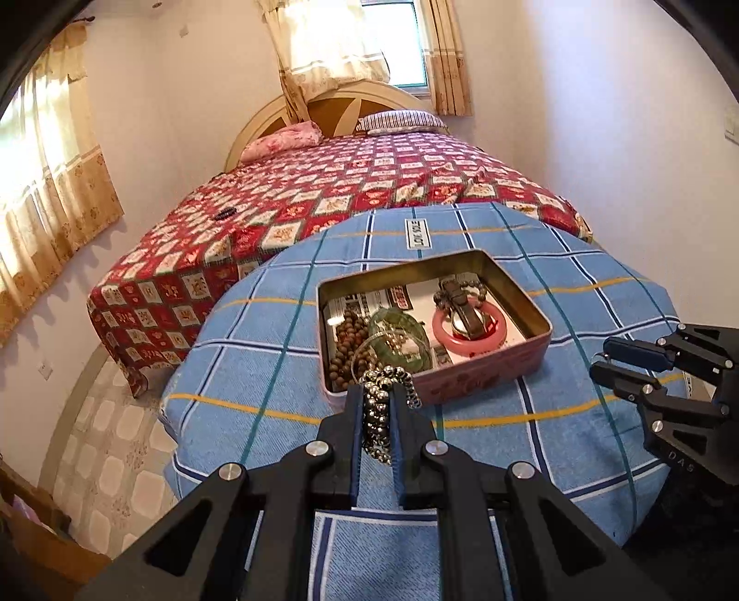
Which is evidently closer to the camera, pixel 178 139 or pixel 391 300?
pixel 391 300

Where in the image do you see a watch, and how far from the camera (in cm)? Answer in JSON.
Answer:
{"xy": [462, 305], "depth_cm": 27.6}

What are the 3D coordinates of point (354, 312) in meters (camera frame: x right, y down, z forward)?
(-0.020, -0.007, 0.319)

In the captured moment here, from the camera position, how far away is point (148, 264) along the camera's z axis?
2.054 feet

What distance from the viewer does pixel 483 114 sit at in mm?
1780

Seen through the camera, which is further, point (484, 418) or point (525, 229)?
point (525, 229)

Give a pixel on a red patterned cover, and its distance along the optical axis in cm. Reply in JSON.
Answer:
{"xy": [324, 204], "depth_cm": 61.5}

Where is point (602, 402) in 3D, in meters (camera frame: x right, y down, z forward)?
(0.204, 0.074, 0.182)

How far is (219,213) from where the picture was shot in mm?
791

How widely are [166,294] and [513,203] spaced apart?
88.9 cm

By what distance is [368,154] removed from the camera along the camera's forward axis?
1.121 meters

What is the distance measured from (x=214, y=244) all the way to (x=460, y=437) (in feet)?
2.134

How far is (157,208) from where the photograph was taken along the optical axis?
1739 millimetres

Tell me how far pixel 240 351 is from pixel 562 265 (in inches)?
16.82

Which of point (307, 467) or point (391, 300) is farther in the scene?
point (391, 300)

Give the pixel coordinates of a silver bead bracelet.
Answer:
(381, 416)

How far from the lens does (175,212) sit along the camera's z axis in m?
1.051

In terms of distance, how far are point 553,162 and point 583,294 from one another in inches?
75.54

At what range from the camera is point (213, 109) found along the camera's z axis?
1.674 m

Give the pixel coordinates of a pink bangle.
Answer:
[467,346]

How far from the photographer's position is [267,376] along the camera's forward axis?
0.859 feet

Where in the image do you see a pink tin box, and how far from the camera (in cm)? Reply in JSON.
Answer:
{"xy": [490, 375], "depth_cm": 21.5}
